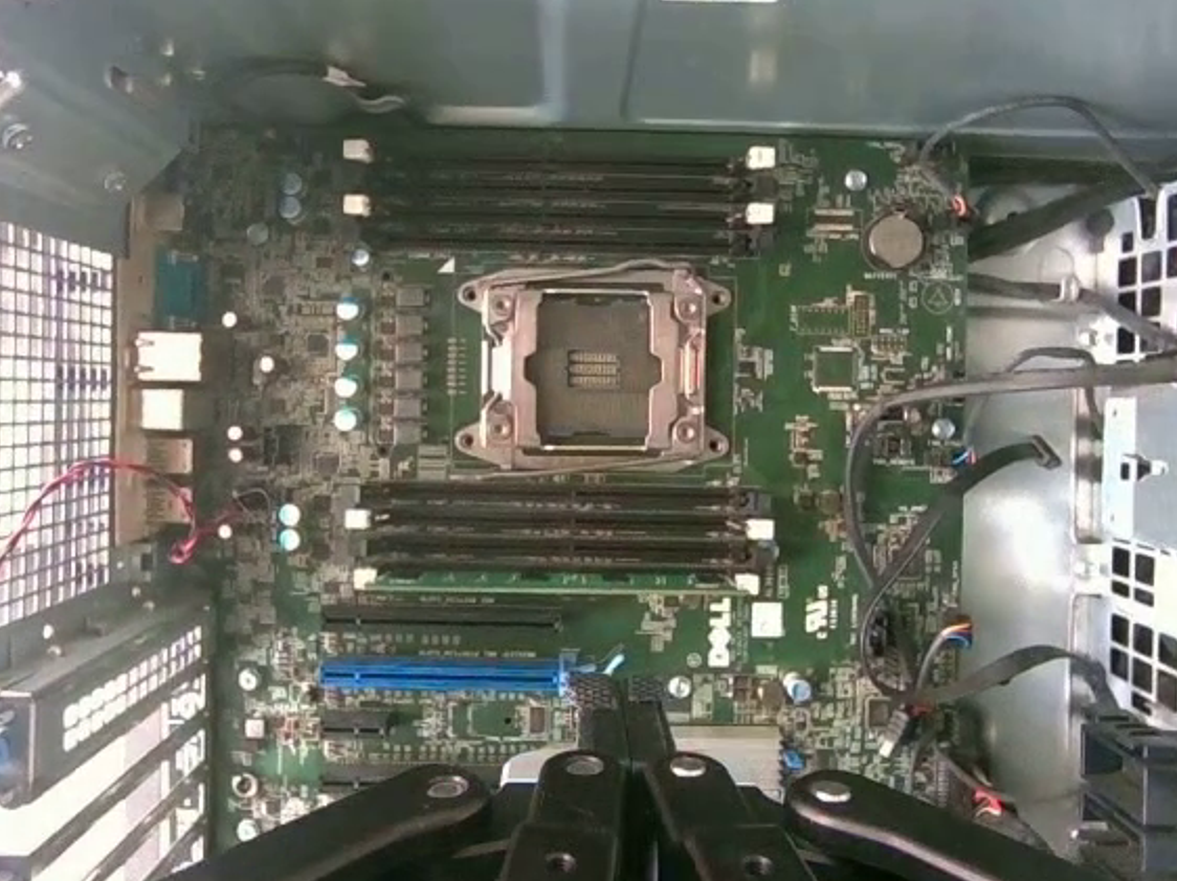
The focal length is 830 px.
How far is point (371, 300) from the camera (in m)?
0.319
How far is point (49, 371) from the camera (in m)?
0.247
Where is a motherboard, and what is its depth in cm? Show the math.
Position in the image: (539, 383)
Endpoints: (197, 489), (843, 450)
Apparent size = √((843 − 197)² + (489 − 450)²) = 647 px
Physical size ≈ 25.0 cm
Depth = focal length × physical size / apparent size = 830 × 25.0 / 647 = 32.1 cm
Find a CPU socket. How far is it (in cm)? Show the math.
Position in the image: (593, 356)
Endpoints: (483, 366), (705, 369)
Apparent size = √((705 − 483)² + (369 − 366)²) = 222 px
Physical size ≈ 8.5 cm
Depth = focal length × physical size / apparent size = 830 × 8.5 / 222 = 31.8 cm
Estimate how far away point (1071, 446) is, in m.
0.336
